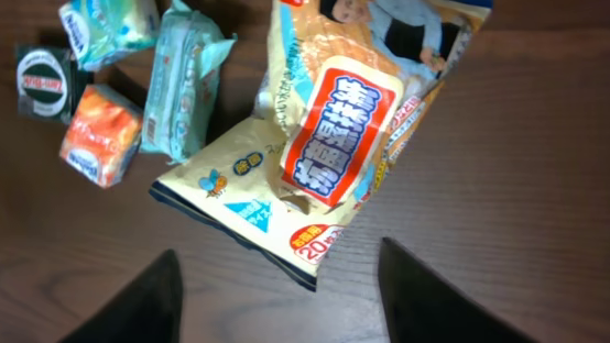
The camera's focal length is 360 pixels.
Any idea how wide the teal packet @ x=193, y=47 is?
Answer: 50 millimeters
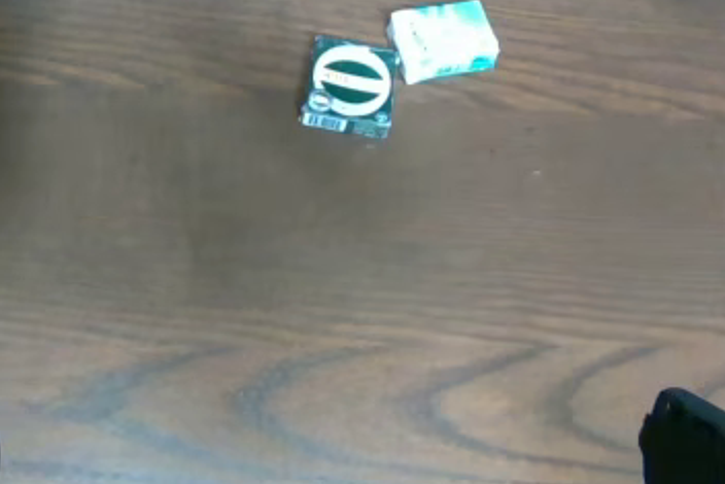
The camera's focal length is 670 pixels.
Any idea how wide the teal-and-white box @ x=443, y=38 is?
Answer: 53 millimeters
